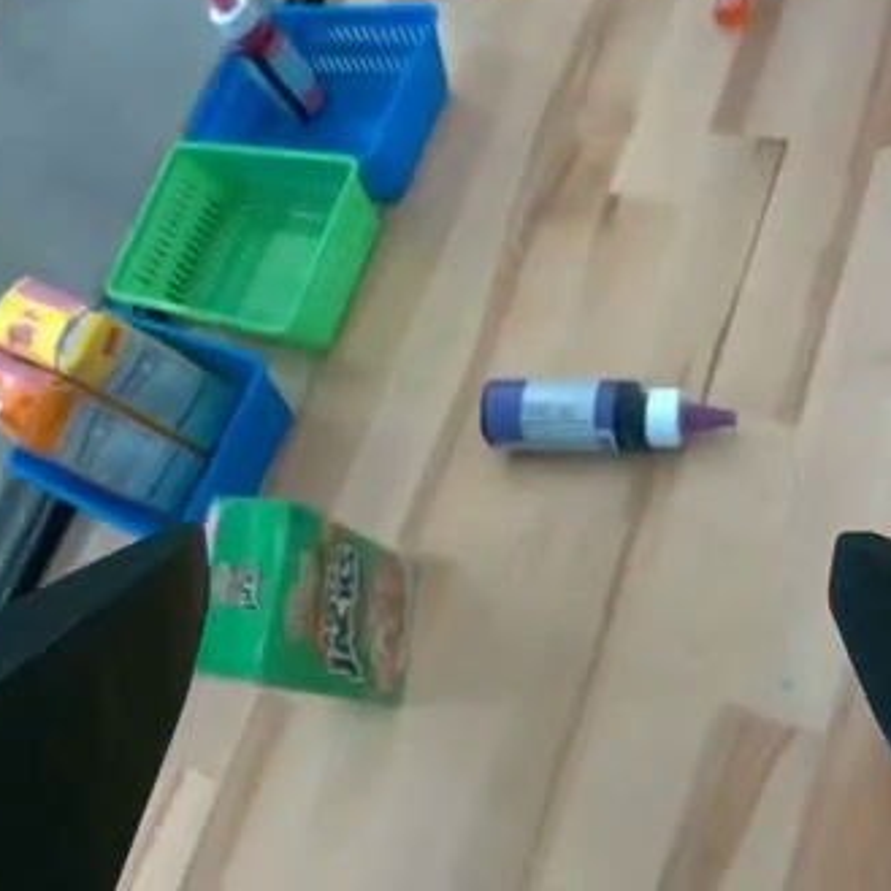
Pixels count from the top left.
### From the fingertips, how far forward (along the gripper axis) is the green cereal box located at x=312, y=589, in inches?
Roughly 8.7 inches ahead of the tips.

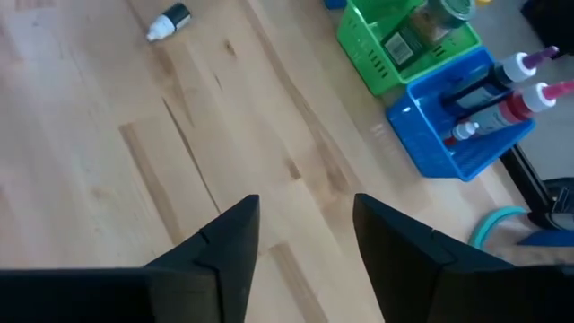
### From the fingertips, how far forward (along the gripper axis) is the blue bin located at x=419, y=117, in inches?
Roughly 7.7 inches ahead of the tips.

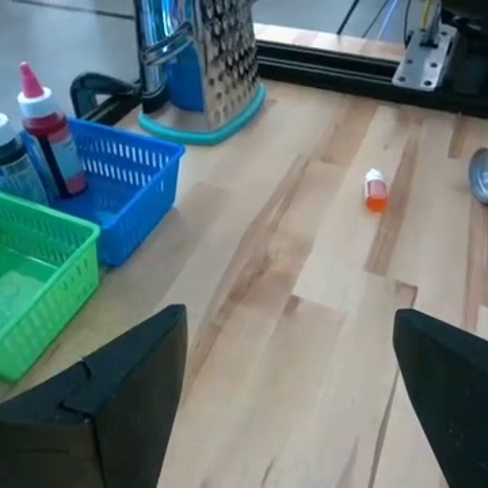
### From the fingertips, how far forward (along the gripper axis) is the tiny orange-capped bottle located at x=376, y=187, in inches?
Roughly 11.4 inches ahead of the tips.

